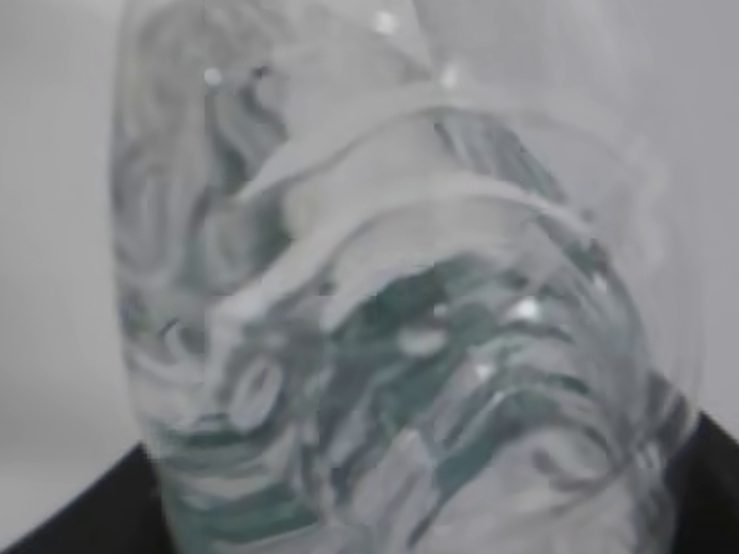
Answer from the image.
depth from camera for pixel <169, 547> 8.6 cm
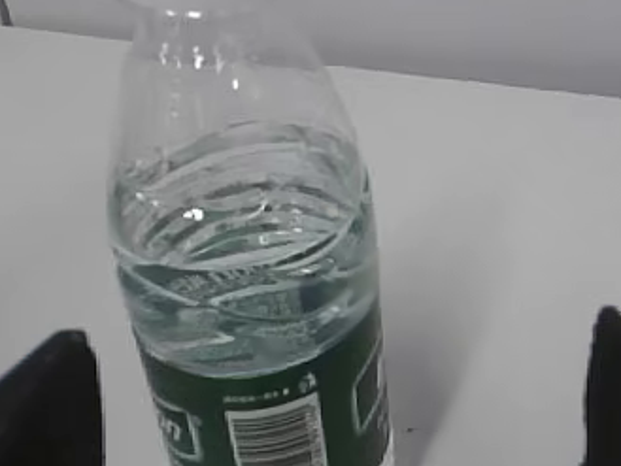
depth from camera for pixel <48, 265> 38.4 cm
